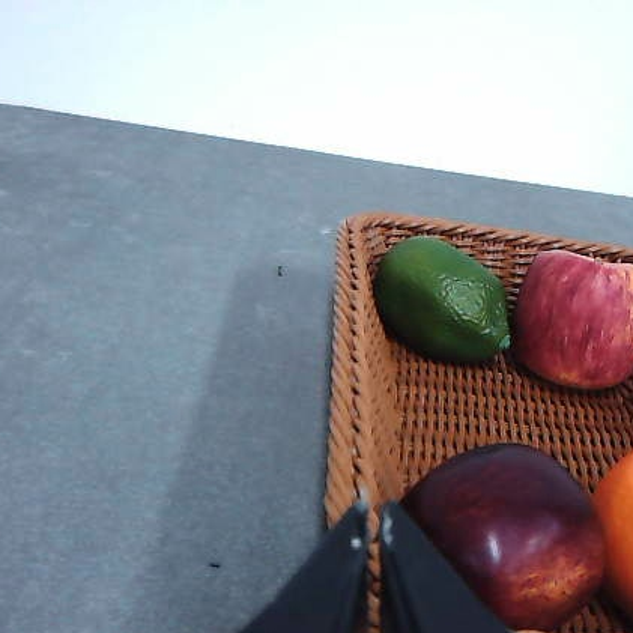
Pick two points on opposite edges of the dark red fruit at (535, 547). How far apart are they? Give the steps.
Real span ≈ 5.8 cm
Opposite edges: (456, 455), (583, 603)
Span in pixels = √((583 - 456)² + (603 - 455)²) = 195 px
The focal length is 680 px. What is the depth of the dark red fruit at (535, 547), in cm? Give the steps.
Depth = focal length × real span / span in pixels = 680 × 5.8 / 195 = 20.2 cm
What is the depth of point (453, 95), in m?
0.674
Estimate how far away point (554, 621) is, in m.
0.206
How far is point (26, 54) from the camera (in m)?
0.638
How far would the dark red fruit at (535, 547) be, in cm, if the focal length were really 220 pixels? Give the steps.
Depth = focal length × real span / span in pixels = 220 × 5.8 / 195 = 6.5 cm
